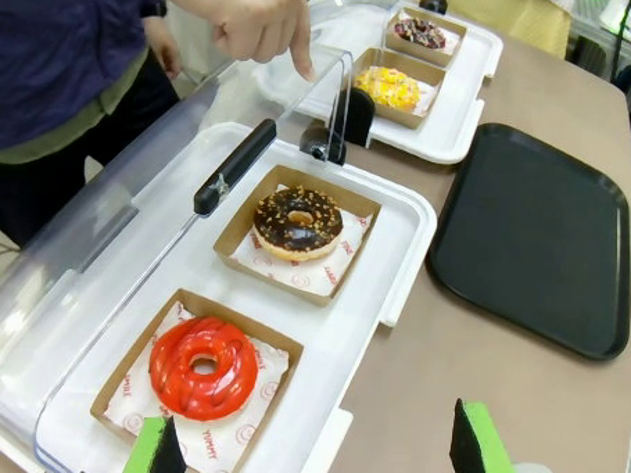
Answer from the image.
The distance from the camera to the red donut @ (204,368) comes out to 413 mm.
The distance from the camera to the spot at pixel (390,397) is 440 mm.
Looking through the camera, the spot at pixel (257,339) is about 445 mm away.
